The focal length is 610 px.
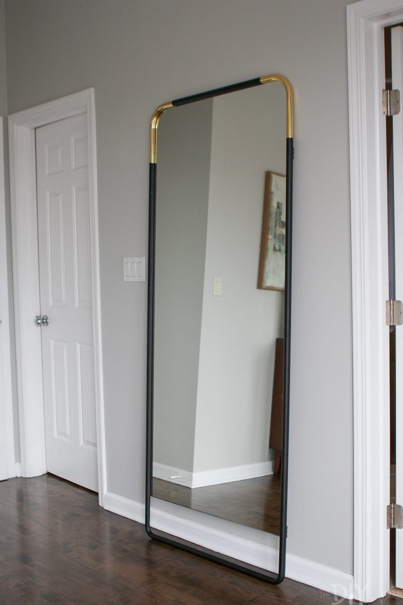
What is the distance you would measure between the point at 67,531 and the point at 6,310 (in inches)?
58.0

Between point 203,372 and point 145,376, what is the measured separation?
45 cm

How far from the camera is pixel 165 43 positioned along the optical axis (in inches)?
111

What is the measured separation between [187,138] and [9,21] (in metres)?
1.86

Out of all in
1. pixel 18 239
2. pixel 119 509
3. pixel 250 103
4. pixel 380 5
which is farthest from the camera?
pixel 18 239

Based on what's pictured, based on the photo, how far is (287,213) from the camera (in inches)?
90.7

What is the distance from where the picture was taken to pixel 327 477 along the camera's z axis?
89.7 inches

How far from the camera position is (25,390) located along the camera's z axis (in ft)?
12.4

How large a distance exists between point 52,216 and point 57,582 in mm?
2116

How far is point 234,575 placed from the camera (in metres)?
2.44

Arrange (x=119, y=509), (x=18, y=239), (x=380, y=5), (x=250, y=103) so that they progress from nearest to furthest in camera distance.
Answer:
(x=380, y=5) → (x=250, y=103) → (x=119, y=509) → (x=18, y=239)

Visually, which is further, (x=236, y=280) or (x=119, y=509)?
(x=119, y=509)

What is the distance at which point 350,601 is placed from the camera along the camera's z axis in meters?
2.18

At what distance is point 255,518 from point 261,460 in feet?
0.81

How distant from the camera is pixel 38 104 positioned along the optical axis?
3.56 m

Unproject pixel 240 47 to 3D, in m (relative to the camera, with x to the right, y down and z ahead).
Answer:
(0.16, -1.05, 2.50)

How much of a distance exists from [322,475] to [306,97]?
1.43 m

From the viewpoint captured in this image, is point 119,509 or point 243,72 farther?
point 119,509

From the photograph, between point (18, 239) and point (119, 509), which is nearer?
point (119, 509)

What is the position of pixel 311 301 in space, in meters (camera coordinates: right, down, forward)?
(0.42, 0.00, 2.32)

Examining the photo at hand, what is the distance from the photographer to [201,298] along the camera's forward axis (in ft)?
8.66

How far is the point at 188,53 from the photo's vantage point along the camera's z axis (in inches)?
107

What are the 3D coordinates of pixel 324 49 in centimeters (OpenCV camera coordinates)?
(45, -93, 223)
